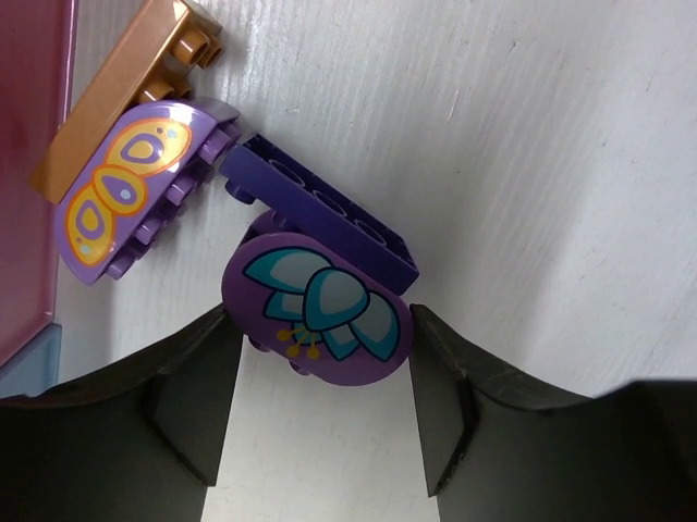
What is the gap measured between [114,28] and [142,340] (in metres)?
0.110

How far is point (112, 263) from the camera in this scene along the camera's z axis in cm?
12.5

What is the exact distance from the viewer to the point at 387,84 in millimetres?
135

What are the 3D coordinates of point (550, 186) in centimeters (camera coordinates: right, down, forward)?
(7.4, -2.8, 15.0)

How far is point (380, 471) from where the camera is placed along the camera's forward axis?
199 millimetres

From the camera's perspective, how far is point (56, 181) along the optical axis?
113 millimetres

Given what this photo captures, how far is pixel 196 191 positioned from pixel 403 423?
130 millimetres

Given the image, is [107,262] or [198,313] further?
[198,313]

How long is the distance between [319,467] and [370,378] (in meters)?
0.084

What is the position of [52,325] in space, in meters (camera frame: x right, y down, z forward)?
(-0.110, 0.023, 0.162)

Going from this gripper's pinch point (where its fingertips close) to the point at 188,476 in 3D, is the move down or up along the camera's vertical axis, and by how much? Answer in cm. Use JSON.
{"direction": "down", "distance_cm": 3.3}

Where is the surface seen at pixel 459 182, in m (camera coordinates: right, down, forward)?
(0.041, -0.029, 0.148)

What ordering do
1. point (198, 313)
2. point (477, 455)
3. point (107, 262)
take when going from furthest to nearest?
1. point (198, 313)
2. point (107, 262)
3. point (477, 455)

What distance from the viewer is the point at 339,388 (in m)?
0.180

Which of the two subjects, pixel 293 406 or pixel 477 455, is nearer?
pixel 477 455

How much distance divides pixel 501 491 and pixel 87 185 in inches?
4.67

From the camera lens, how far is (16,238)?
0.130 metres

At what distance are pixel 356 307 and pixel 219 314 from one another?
4.2 centimetres

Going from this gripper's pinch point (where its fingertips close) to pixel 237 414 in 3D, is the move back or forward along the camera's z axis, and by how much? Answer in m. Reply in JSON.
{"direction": "forward", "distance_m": 0.034}

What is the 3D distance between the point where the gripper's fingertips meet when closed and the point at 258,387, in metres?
0.054

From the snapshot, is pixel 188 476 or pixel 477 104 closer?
pixel 188 476

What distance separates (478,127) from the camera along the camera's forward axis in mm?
141

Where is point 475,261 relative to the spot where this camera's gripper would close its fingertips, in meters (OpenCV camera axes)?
(0.056, -0.018, 0.010)

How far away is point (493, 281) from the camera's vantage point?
0.535ft

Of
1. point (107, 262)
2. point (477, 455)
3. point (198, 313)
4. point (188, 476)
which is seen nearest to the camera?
point (477, 455)

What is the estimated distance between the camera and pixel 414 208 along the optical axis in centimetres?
15.1

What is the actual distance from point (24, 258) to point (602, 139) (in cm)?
19.6
